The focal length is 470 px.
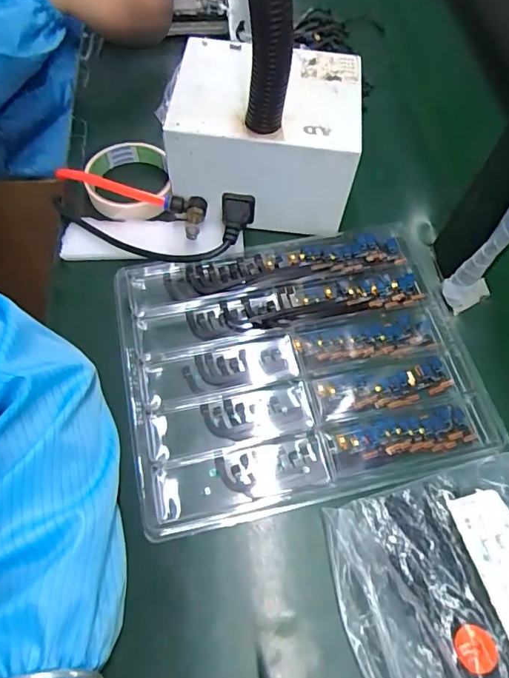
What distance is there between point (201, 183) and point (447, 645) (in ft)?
1.26

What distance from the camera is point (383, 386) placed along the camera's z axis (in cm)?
37.4

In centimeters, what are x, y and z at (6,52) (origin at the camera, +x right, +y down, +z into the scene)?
(-24.5, -28.3, 45.7)

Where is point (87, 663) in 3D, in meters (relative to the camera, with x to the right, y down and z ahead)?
(-0.089, 0.173, 0.254)

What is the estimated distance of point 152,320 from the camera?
15.69 inches

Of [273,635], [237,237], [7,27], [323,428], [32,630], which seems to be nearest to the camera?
[32,630]

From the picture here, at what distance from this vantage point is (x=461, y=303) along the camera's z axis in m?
0.41

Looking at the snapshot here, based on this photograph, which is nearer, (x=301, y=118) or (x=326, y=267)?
(x=301, y=118)

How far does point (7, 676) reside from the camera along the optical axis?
240mm

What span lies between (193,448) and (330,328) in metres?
0.15

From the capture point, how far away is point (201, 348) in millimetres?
378

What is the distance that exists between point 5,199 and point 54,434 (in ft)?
1.95

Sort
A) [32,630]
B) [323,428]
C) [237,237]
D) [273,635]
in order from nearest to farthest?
[32,630], [273,635], [323,428], [237,237]

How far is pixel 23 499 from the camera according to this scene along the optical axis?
0.27 m

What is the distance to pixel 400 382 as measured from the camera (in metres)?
0.38

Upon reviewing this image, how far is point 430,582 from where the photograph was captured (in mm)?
310

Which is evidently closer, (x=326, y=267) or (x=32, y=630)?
(x=32, y=630)

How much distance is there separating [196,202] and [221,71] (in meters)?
0.11

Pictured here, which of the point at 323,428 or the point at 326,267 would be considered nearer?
the point at 323,428

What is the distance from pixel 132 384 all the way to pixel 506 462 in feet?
0.92

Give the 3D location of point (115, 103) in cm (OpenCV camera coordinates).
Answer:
(-16.4, -28.0, 54.8)

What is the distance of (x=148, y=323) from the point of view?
1.307 feet

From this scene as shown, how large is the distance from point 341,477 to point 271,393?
0.08 metres
